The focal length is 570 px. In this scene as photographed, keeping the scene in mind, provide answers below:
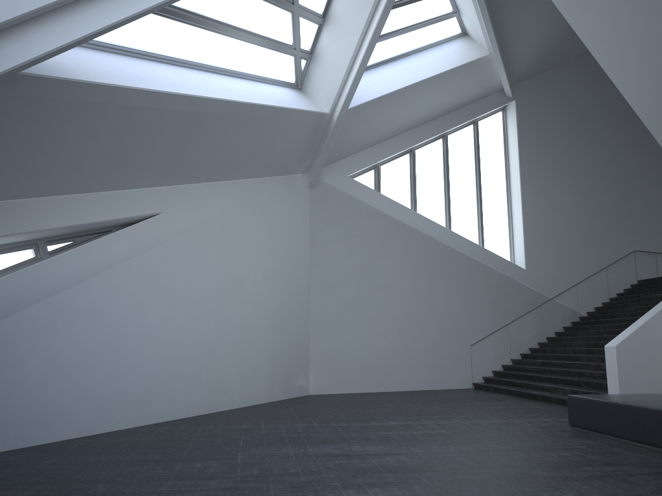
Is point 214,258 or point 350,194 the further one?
point 350,194

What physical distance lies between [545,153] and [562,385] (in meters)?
9.37

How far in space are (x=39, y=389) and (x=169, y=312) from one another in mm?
2799

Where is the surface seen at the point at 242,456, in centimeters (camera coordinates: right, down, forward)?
(-104, 246, 677)

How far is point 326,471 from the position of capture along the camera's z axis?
19.5 feet

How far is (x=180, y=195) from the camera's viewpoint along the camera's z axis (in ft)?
35.8

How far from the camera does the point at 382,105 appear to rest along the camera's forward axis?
614 inches

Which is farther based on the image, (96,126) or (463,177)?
(463,177)

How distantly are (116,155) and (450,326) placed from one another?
11.4m

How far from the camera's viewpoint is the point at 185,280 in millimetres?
10629

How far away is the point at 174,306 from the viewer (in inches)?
405

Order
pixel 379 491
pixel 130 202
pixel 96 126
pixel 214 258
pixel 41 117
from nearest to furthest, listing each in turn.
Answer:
1. pixel 379 491
2. pixel 41 117
3. pixel 96 126
4. pixel 130 202
5. pixel 214 258

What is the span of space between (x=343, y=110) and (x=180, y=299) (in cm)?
634

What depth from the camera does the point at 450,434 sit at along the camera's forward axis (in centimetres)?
838

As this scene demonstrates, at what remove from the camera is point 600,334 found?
16.4 metres

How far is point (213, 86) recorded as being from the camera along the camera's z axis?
34.3ft

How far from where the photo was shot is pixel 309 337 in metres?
15.3

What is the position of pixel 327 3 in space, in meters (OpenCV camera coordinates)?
(-0.08, -5.44, 12.74)

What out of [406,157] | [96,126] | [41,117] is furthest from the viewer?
[406,157]

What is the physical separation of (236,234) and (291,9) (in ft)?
15.8

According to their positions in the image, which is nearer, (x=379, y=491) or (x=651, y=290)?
(x=379, y=491)

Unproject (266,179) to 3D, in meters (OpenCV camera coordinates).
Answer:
(-1.57, -1.67, 13.87)

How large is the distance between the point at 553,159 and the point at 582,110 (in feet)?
8.53
